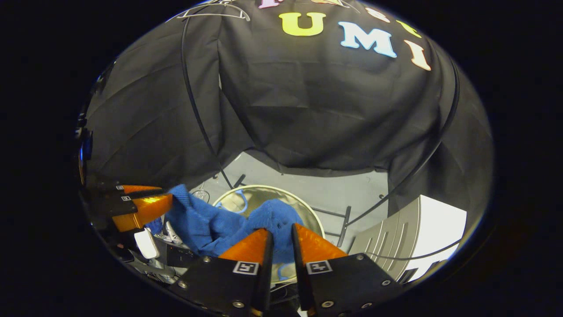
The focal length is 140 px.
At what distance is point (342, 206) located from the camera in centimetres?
88.7

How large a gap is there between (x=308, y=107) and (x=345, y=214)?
0.820 meters

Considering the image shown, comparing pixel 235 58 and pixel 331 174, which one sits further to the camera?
pixel 331 174

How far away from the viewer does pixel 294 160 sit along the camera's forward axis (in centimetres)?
108.9

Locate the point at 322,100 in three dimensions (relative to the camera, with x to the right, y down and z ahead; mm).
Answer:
(221, -383, 690)

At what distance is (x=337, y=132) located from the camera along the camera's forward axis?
2.717 ft

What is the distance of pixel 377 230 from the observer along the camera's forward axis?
0.490 meters

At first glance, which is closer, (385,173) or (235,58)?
(235,58)

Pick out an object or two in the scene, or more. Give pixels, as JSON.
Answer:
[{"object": "black clothes rack", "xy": [193, 105]}, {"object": "white ribbed panel", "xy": [396, 237]}, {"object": "garment", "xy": [207, 224]}, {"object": "hamper", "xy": [308, 211]}]

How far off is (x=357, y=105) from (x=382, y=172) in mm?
762

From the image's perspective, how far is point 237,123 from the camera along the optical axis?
2.996 ft

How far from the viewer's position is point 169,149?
62.2 centimetres

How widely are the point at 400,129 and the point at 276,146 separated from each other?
920mm

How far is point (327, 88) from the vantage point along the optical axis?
628 mm

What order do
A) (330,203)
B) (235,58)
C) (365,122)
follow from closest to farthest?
(235,58) < (365,122) < (330,203)

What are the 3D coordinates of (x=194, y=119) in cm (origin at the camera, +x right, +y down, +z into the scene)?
(-51.8, -27.9, 68.0)

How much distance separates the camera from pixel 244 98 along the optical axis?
0.754m

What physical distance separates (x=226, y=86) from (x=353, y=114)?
791mm
